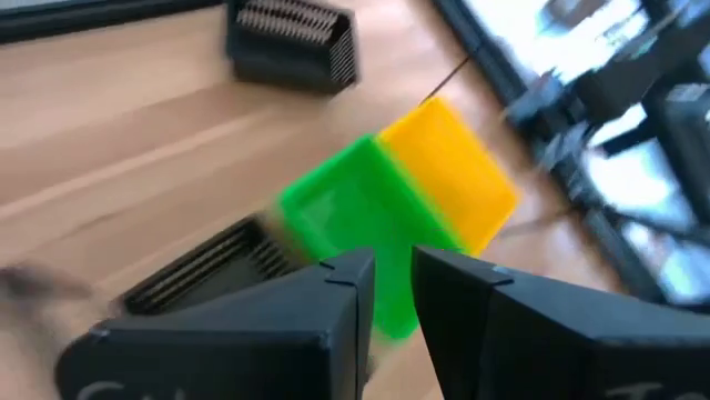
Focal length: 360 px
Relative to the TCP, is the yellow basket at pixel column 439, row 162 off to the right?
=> Yep
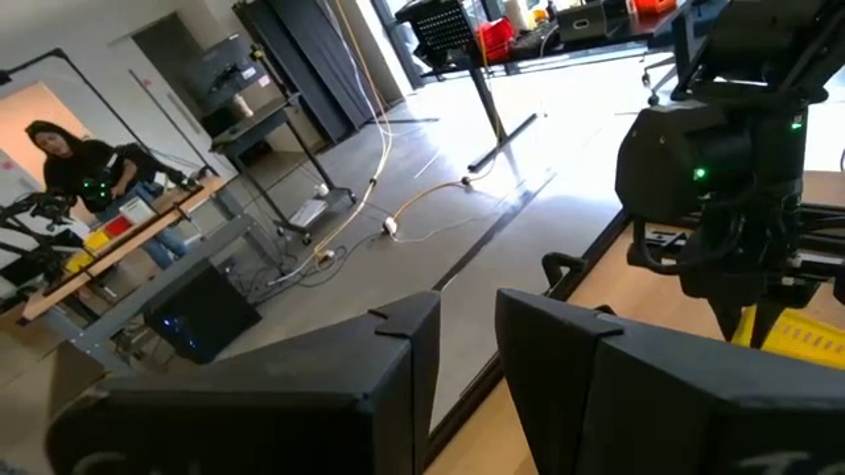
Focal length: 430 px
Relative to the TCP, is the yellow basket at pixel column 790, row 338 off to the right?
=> Yep
